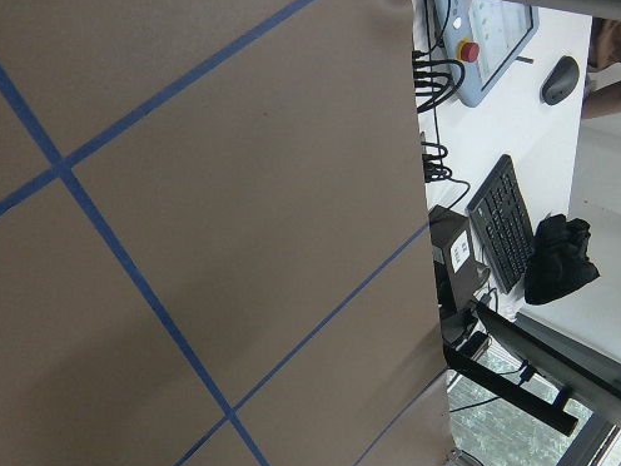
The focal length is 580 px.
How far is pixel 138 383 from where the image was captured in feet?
1.900

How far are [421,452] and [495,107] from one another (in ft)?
2.435

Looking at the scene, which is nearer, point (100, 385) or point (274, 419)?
point (100, 385)

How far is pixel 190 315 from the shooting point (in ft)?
1.943

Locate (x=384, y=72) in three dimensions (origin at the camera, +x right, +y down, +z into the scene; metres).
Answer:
(0.083, -0.180, 0.659)

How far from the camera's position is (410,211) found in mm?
815

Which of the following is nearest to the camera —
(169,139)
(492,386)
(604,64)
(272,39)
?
(169,139)

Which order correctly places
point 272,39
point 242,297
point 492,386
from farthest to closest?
point 492,386 > point 242,297 > point 272,39

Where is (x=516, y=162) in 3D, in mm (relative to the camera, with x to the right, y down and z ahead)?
(435, -149, 1236)

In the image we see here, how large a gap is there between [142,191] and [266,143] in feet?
0.451

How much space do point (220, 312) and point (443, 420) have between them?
83.0 centimetres

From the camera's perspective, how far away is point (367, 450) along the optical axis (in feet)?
3.428

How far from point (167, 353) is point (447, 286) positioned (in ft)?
2.190

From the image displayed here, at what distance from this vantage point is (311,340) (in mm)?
768

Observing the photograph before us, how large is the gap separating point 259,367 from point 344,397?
24.2 centimetres

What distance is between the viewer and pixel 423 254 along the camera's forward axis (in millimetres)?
897

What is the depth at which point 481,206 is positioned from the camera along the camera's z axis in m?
1.177

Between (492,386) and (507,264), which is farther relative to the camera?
(507,264)

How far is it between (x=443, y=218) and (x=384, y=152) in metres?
0.383

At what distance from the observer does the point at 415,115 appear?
73.3 centimetres

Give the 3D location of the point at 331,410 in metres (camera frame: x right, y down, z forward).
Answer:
(0.032, 0.274, 0.886)

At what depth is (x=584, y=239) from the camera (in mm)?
1520
